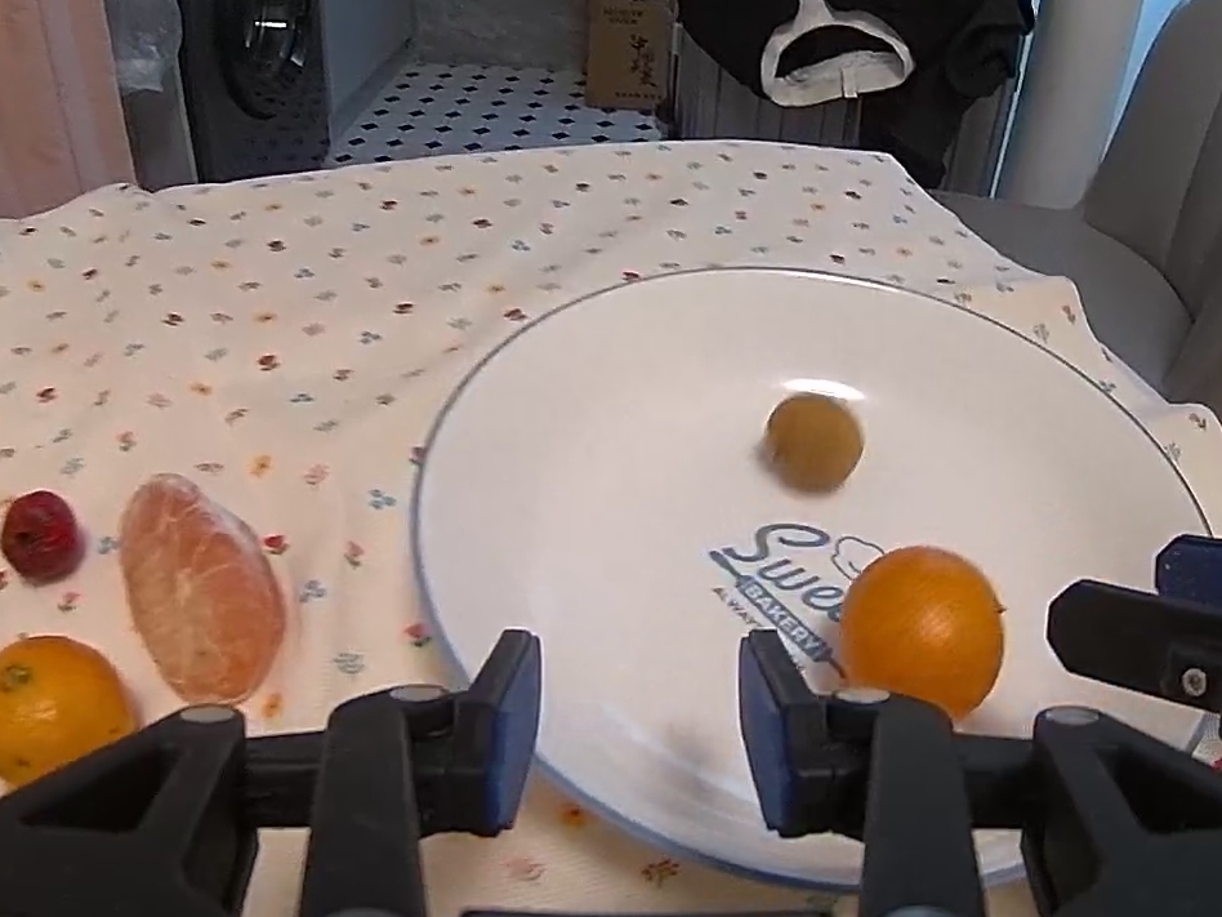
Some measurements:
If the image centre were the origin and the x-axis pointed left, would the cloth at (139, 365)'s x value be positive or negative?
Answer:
positive
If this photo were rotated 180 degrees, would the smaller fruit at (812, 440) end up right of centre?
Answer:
no
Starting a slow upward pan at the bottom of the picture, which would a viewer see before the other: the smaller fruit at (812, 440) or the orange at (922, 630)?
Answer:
the orange
